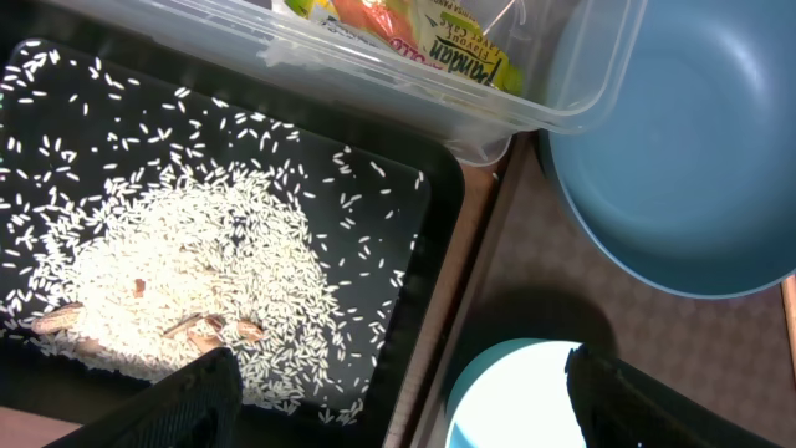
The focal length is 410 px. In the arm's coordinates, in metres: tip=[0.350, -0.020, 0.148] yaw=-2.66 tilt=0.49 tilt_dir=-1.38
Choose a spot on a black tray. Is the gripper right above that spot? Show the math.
Black tray: at (47, 386)
Where the gripper would land: (361, 283)
Offset right in the image ≈ -0.169 m
Offset up in the image ≈ -0.053 m
Image right, in the arm's axes = (cos(yaw), sin(yaw)) = (cos(-2.66), sin(-2.66)) = (-0.886, -0.463)
Image up, in the arm's axes = (-sin(yaw), cos(yaw)) = (0.463, -0.886)
Move = offset right * image right + offset up * image up = -0.169 * (-0.886, -0.463) + (-0.053) * (0.463, -0.886) = (0.125, 0.125) m
Target = tip + move = (0.350, -0.020) + (0.125, 0.125) = (0.475, 0.105) m
Distance to move = sqrt(0.125^2 + 0.125^2) = 0.177 m
Lined up (within 0.02 m)? 0.177 >= 0.02, so no
